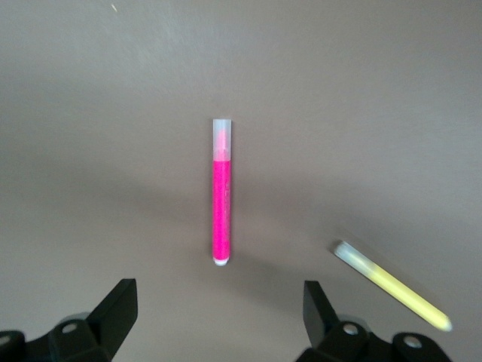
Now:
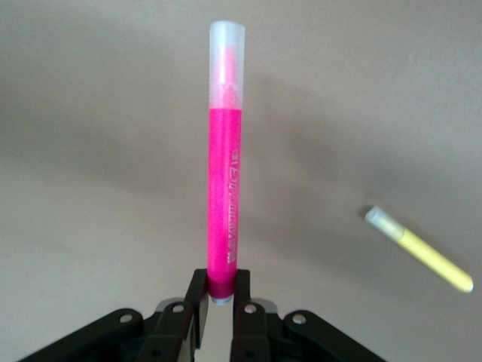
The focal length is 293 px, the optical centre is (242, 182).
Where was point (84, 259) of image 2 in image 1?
[41, 307]
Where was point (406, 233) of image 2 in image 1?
[377, 269]
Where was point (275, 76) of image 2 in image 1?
[240, 116]
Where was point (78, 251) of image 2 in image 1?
[34, 298]
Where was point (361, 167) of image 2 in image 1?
[327, 202]
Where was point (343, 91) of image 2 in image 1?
[304, 130]
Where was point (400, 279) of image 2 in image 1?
[376, 319]
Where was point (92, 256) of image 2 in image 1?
[49, 303]
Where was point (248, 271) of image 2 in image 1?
on the gripper
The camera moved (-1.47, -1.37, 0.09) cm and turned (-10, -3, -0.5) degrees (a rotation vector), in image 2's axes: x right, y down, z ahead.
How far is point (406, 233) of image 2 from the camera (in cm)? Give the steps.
Same point in image 1: (377, 269)
Lens distortion: small
Corrected for the turn = (377, 269) rotated by (10, 3, 0.5) degrees = (390, 218)
Parallax in x = 390 − 406 = -16 px
Pixels from centre = 390 − 242 = 148 px
Depth = (focal length × move right − pixels from centre × move ahead) ÷ parallax = (293 × (-1.47) − 148 × 0.09) ÷ (-16) = (-430.71 − 13.32) ÷ (-16) = -444.03 ÷ (-16) = 27.8 cm
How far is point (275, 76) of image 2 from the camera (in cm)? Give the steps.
Same point in image 1: (240, 116)
Lens distortion: small
Corrected for the turn = (240, 116) rotated by (10, 3, 0.5) degrees = (257, 59)
Parallax in x = 257 − 275 = -18 px
Pixels from centre = 257 − 242 = 15 px
Depth = (focal length × move right − pixels from centre × move ahead) ÷ parallax = (293 × (-1.47) − 15 × 0.09) ÷ (-18) = (-430.71 − 1.35) ÷ (-18) = -432.06 ÷ (-18) = 24.0 cm
